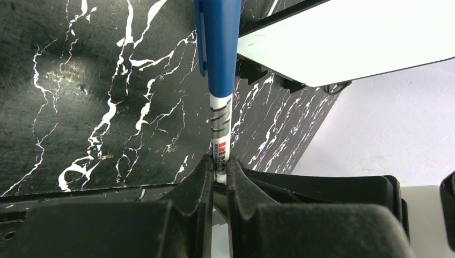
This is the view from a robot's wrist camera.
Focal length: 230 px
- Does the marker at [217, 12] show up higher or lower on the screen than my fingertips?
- higher
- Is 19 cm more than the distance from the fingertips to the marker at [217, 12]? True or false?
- true
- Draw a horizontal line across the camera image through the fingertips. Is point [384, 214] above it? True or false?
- false
